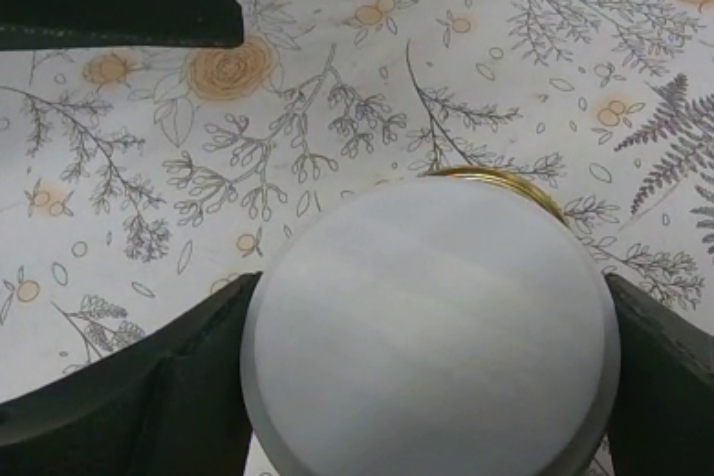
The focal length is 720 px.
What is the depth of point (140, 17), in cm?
19.5
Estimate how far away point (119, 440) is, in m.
0.08
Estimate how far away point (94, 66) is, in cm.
31.3
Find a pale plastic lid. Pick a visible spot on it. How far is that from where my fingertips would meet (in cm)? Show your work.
Where the fingertips would meet: at (431, 292), depth: about 14.9 cm
Pale plastic lid: at (431, 354), depth: about 11.7 cm
Forward = object depth - fingertip depth = 11.7 - 14.9 = -3.2 cm
Right of the fingertips: about 0.0 cm
Down from the fingertips: about 0.6 cm
Distance = sqrt(forward^2 + right^2 + down^2) = sqrt((-3.2)^2 + 0.0^2 + 0.6^2) = 3.3 cm
